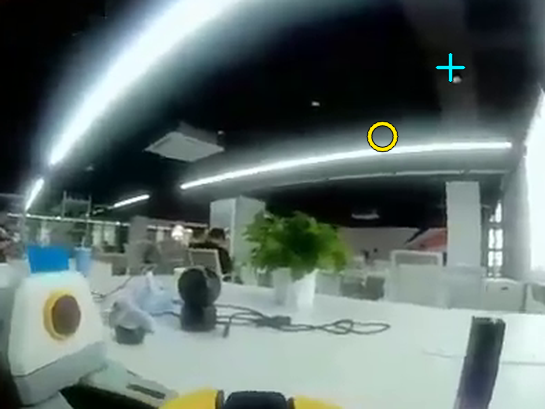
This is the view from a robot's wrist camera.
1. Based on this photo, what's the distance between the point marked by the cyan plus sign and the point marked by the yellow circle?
It comes to 157 centimeters.
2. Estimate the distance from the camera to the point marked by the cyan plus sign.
217 centimeters or so.
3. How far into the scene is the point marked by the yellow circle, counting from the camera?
The camera is 368 centimeters from the point marked by the yellow circle.
